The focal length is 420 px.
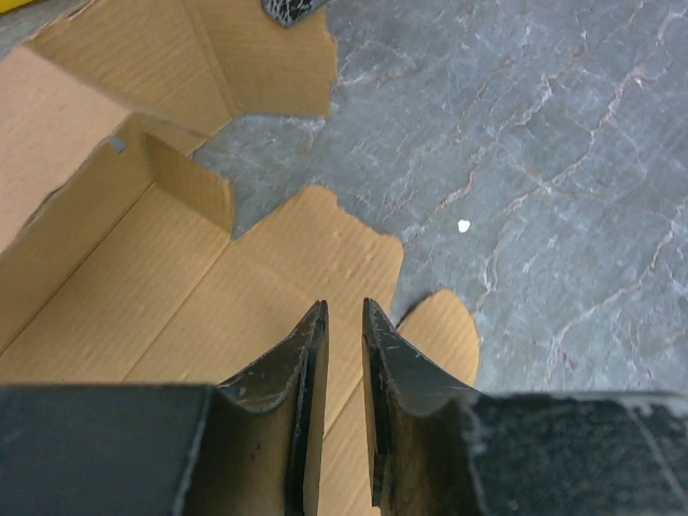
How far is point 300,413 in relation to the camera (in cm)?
6.6

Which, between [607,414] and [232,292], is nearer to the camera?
[607,414]

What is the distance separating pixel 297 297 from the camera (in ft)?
0.68

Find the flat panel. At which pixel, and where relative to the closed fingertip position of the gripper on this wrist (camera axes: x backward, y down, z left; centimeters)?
(162,302), offset (-4.8, 0.1, 8.6)

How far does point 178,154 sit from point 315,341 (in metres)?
0.11

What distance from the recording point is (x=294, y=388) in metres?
0.08

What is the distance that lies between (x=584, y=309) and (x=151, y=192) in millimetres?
233

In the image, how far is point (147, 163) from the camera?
0.19 m

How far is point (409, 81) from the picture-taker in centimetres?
24.1

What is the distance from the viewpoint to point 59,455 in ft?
0.10

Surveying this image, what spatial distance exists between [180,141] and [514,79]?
0.19 meters

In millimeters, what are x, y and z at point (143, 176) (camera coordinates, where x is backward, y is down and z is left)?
(-198, -39, 98)

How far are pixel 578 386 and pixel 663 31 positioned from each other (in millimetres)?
240

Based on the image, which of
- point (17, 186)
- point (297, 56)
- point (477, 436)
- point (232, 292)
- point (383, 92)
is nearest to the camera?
point (477, 436)

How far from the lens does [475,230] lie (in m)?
0.23

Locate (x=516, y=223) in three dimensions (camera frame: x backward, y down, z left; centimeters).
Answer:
(-23.1, -2.0, -9.1)

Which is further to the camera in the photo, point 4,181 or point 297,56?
point 297,56

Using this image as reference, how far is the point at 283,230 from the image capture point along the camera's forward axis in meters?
0.21
